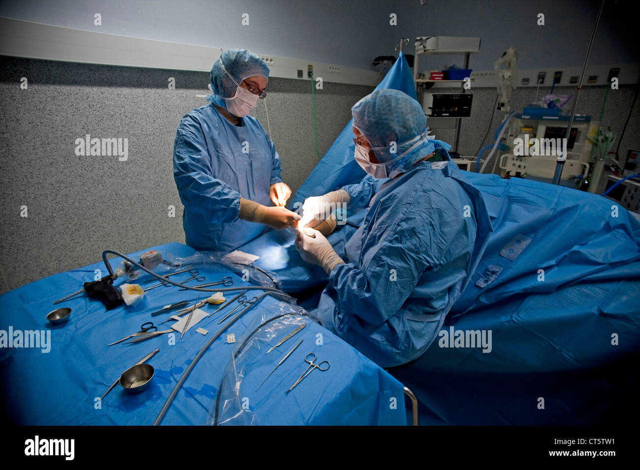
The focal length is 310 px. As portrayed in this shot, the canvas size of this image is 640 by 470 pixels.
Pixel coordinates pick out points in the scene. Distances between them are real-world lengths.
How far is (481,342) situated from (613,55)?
2.99m

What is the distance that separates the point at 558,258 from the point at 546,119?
4.25 feet

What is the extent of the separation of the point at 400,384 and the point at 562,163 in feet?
5.84

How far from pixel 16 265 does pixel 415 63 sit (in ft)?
9.92

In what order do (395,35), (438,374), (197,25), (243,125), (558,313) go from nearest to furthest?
(558,313) → (438,374) → (243,125) → (197,25) → (395,35)

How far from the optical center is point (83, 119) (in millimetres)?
1616

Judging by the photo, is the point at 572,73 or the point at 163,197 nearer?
the point at 163,197

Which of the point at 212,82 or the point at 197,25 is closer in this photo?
the point at 212,82

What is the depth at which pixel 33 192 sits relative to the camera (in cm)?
153

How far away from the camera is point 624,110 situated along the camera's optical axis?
258 centimetres

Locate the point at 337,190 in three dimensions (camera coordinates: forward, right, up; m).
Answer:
(1.78, 0.10, 0.26)

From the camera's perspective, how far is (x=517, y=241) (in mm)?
1291

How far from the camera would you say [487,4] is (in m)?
3.02

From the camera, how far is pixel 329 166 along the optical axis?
6.66 ft

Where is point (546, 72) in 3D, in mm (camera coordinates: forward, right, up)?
(2844, 2080, 1499)

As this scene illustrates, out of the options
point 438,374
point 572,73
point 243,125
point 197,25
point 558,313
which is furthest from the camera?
point 572,73

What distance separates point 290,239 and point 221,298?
25.9 inches

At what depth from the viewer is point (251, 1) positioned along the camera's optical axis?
7.32 feet

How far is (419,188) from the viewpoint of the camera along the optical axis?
1.00m

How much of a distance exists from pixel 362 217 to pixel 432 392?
0.88m

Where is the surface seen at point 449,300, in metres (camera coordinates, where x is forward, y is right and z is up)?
(1.08, 0.45, -0.23)

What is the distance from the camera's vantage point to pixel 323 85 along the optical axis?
302 cm

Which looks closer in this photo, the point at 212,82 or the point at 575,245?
the point at 575,245
